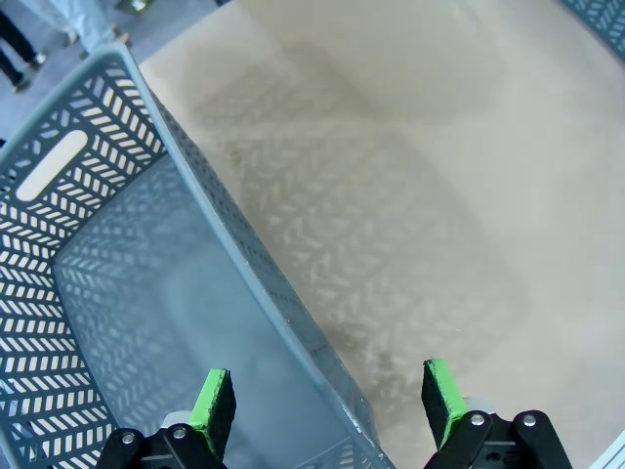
<question>what depth is the worktop near [439, 147] at</question>
<answer>10.3 in</answer>
<question>what depth is pixel [208, 330] at</question>
<answer>10.2 in</answer>
<question>what depth is pixel [600, 361] at</question>
<answer>8.0 in</answer>
<question>what depth is pixel [423, 150] at</question>
<answer>10.3 in</answer>
<question>what depth is pixel [317, 263] at</question>
<answer>10.1 in</answer>
<question>what depth is pixel [111, 420] at</question>
<answer>9.9 in</answer>
